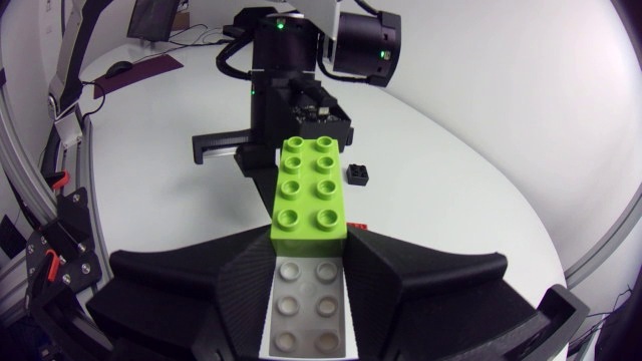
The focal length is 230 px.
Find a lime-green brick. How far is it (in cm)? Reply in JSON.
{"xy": [308, 231], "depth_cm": 9.5}
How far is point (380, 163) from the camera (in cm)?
44.2
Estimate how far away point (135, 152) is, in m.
0.335
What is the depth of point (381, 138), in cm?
51.4
